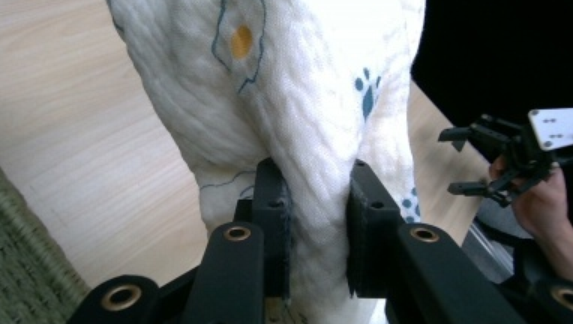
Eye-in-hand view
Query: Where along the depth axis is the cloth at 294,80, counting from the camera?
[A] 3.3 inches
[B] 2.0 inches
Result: A
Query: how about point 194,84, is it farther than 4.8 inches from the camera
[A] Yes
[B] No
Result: B
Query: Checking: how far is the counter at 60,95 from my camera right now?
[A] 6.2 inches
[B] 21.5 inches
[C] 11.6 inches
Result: C
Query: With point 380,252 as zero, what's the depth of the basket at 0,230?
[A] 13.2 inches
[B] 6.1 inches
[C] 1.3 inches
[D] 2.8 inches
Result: B
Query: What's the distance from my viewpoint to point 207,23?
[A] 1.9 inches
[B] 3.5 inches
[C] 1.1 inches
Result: B
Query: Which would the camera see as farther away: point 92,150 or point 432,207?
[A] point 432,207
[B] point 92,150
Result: A
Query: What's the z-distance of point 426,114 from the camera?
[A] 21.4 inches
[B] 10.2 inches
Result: A
